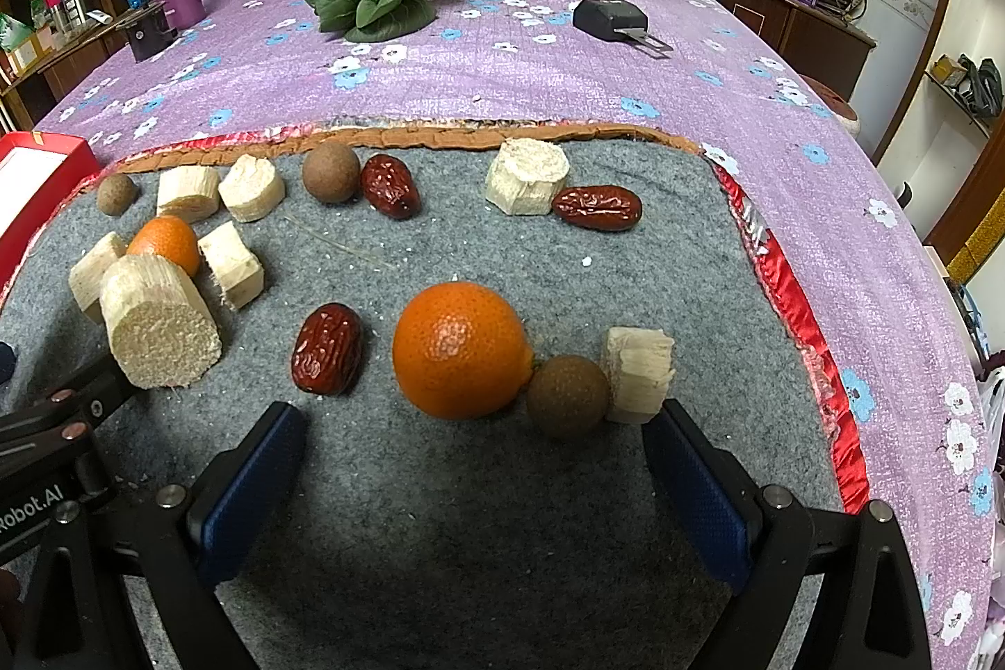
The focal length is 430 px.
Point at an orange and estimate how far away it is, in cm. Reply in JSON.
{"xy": [463, 356], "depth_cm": 9.4}
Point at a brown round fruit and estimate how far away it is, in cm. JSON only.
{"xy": [567, 394], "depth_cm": 9.6}
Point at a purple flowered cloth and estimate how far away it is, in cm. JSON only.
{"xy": [502, 52], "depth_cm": 25.7}
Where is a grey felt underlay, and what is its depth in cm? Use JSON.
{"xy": [475, 576], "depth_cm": 8.8}
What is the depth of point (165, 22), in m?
0.346
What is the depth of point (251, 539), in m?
0.071
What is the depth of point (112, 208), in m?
0.155
